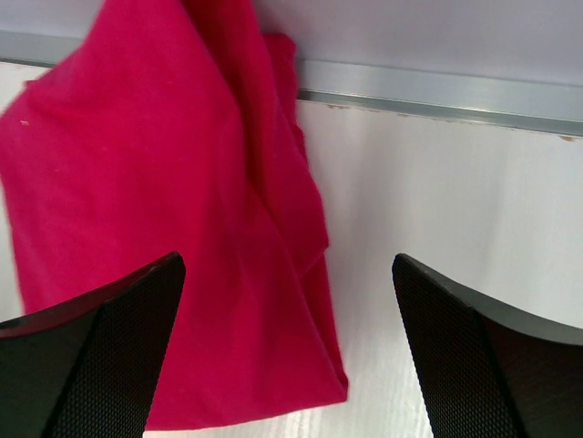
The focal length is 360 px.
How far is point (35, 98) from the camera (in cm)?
19.5
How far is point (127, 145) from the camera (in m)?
0.19
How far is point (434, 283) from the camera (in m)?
0.11
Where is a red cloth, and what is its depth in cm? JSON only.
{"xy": [157, 145], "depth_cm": 18.2}
